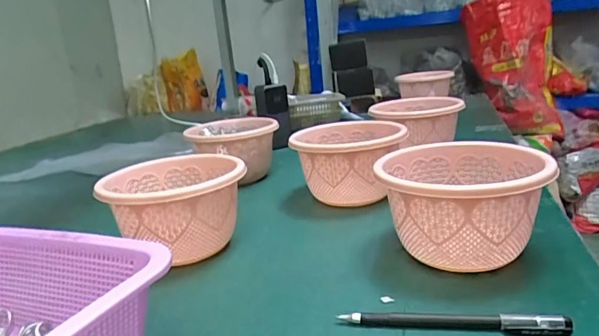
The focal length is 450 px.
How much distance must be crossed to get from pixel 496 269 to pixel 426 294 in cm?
7.0

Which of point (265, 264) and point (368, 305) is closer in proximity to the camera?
point (368, 305)

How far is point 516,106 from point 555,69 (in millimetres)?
282

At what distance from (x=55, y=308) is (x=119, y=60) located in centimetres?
215.4

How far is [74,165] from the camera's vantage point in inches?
33.70

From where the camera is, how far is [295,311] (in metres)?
0.358

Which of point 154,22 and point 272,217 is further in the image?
point 154,22

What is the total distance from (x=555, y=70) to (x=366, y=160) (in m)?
2.351

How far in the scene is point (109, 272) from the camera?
0.318 metres

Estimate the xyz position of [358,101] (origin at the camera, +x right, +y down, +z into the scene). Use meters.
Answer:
(0.161, -0.180, 1.226)

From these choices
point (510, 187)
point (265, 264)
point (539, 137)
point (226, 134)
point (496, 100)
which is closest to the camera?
point (510, 187)

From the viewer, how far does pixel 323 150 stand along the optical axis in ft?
1.681

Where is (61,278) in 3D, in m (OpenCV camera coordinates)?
(-0.178, 0.082, 0.337)

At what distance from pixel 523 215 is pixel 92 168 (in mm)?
727

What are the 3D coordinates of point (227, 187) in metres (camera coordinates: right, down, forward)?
(-0.069, 0.018, 0.432)

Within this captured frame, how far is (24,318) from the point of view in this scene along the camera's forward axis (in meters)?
0.353

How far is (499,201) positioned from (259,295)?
207 millimetres

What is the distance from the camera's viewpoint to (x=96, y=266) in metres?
0.323

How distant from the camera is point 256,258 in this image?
441 mm

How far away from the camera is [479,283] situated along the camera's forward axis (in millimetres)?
371

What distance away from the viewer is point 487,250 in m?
0.364

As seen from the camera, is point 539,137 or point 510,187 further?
point 539,137

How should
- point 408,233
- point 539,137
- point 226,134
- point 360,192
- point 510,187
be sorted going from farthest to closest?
1. point 539,137
2. point 226,134
3. point 360,192
4. point 408,233
5. point 510,187
